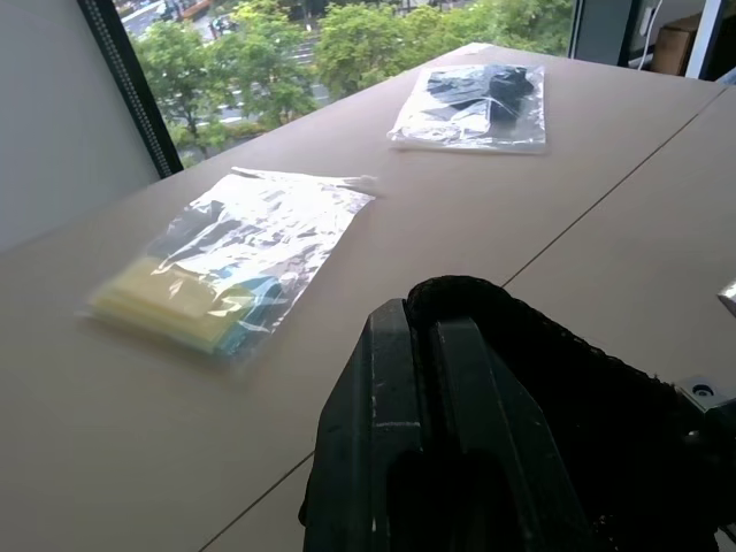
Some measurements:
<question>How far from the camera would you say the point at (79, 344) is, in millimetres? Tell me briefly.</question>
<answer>Close to 321 mm.</answer>
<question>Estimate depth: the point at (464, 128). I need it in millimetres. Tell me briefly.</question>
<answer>I'd say 518 mm.</answer>
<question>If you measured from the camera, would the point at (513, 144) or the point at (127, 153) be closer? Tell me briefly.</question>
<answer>The point at (513, 144) is closer to the camera.</answer>
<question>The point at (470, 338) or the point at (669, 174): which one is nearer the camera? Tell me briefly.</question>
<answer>That would be the point at (470, 338).</answer>
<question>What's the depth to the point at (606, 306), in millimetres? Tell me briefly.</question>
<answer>302 mm from the camera.</answer>
